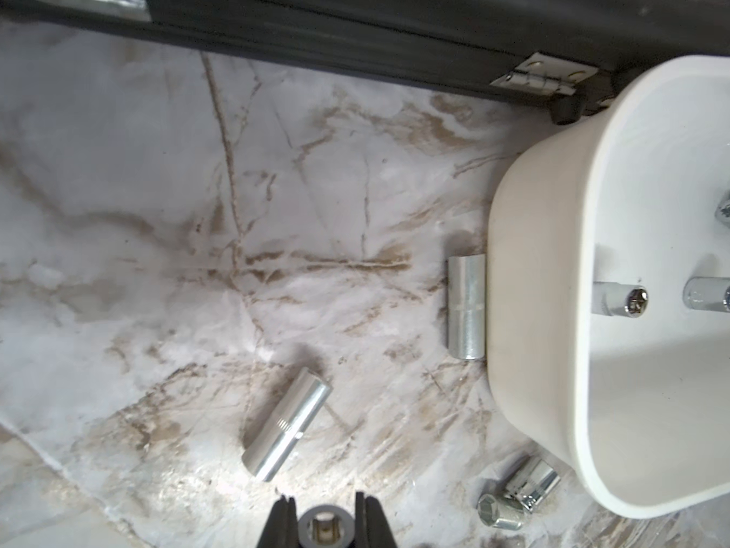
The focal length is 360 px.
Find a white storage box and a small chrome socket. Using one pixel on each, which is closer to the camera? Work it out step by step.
White storage box: at (538, 321), depth ~ 14.5 cm
Small chrome socket: at (326, 530), depth ~ 7.7 cm
Depths: 7.7 < 14.5
Answer: small chrome socket
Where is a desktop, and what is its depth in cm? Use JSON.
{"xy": [95, 266], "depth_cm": 14.1}
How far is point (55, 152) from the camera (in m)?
0.132
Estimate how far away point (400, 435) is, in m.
0.189
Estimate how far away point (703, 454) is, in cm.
17.7
